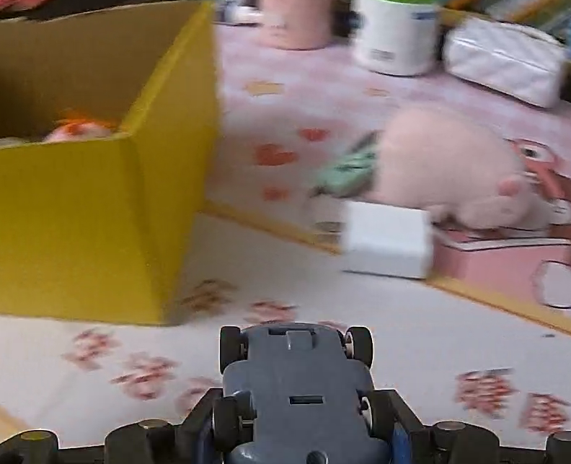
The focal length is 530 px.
Euclidean distance pixel <378, 229> to the grey toy car @ <301, 416> - 21.6 centimetres
the grey toy car @ <301, 416> camera distance - 11.4 centimetres
greater camera distance (the yellow box @ <30, 221>, the white charger block @ <387, 239>) - the white charger block
range to the pink plush pig @ <452, 170> - 32.8 centimetres
pixel <161, 351> camera depth - 27.9 centimetres
